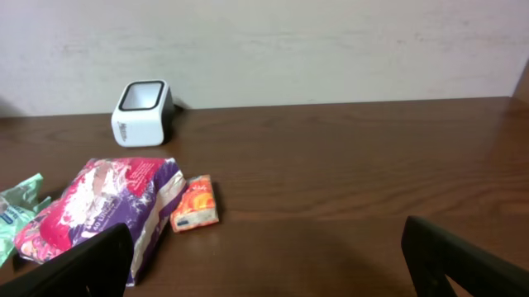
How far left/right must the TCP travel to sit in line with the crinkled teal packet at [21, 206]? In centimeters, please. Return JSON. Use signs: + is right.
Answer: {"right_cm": -26.3}
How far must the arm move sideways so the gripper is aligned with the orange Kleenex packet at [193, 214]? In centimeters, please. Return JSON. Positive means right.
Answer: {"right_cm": -7.6}
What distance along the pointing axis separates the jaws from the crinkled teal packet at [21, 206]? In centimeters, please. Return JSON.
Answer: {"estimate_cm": 16.2}
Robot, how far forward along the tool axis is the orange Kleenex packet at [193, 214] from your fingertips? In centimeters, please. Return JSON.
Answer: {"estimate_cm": 16.5}
